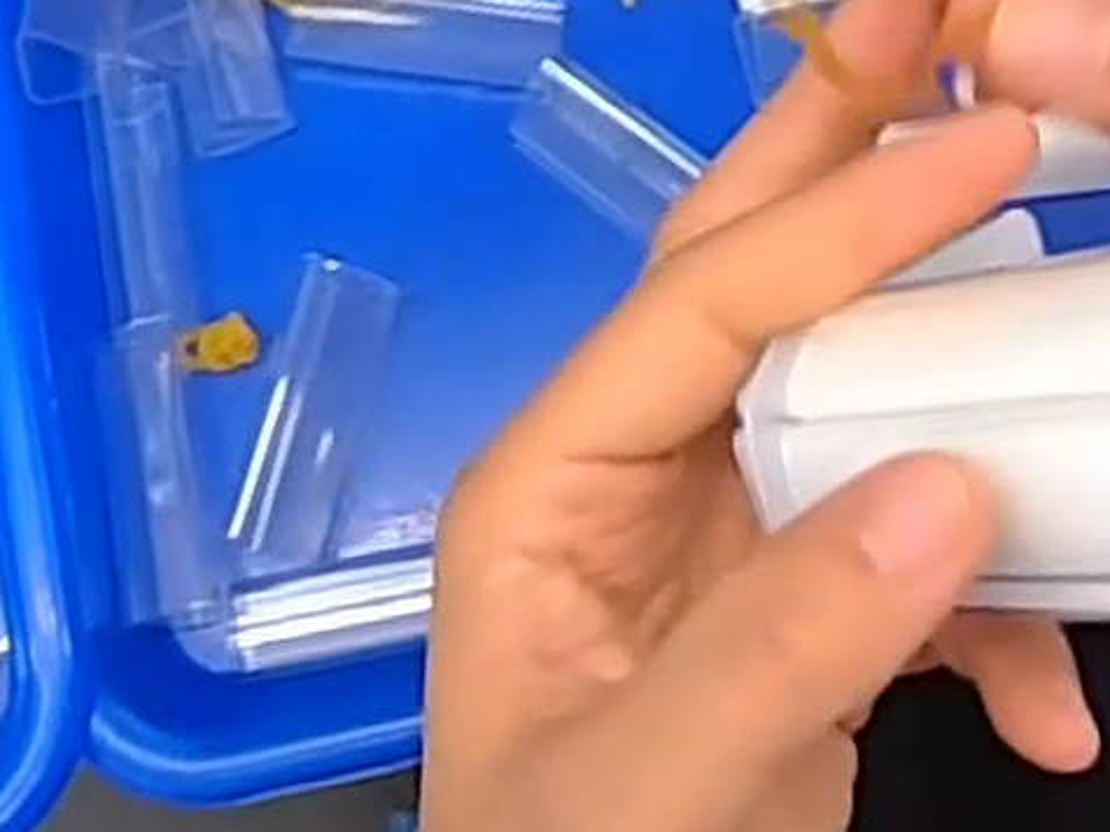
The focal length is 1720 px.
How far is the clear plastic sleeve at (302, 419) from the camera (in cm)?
32.5
